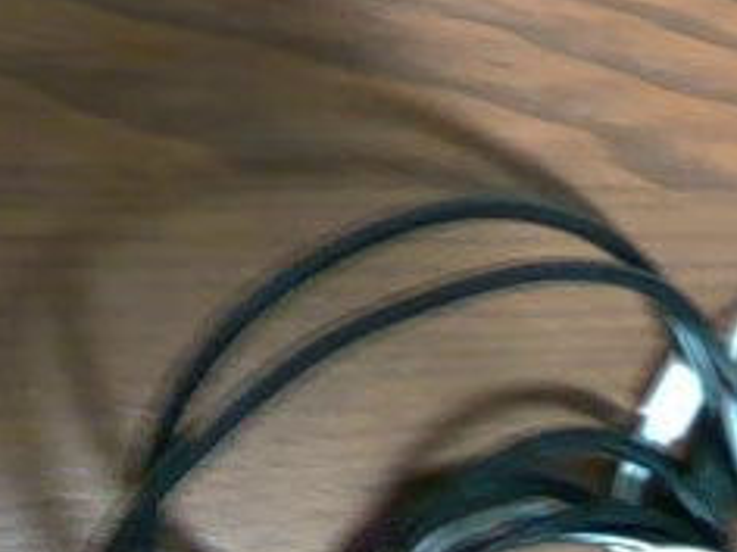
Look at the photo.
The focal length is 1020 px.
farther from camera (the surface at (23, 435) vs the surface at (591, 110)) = the surface at (591, 110)
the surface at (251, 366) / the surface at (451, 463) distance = 0.042 m
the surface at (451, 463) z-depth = 0.191 m
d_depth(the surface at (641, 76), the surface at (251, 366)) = 0.034 m
